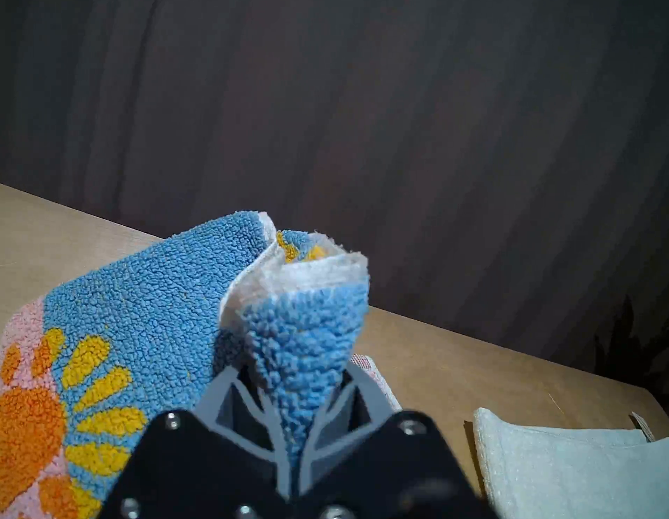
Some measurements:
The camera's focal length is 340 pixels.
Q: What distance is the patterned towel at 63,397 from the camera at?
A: 11.2 cm.
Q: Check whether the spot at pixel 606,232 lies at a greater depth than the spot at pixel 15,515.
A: Yes.
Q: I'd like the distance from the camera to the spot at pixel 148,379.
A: 11.7 cm.
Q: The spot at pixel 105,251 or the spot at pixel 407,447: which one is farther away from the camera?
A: The spot at pixel 105,251.
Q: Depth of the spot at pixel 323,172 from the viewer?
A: 83.7 cm.
